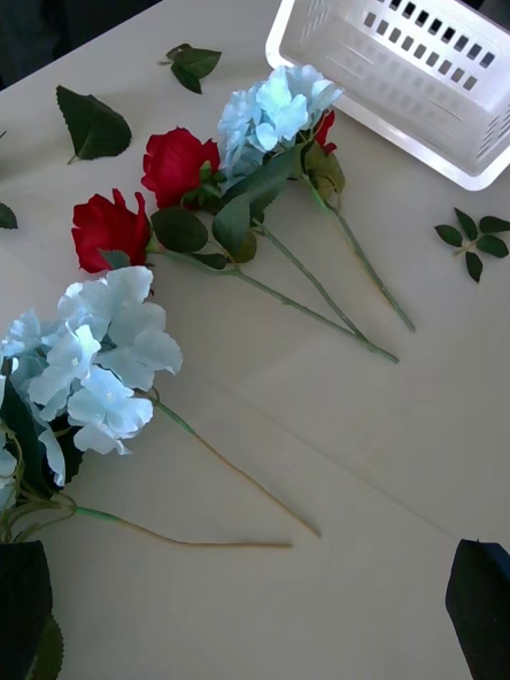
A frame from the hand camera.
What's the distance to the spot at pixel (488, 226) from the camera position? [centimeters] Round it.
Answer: 64 cm
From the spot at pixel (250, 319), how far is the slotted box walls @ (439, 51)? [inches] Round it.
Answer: 24 in
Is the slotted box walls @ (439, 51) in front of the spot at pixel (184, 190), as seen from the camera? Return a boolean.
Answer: false
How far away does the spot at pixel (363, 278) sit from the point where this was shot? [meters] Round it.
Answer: 0.52 m
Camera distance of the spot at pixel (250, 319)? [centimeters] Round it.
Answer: 45 cm
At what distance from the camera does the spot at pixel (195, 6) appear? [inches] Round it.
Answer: 26 in
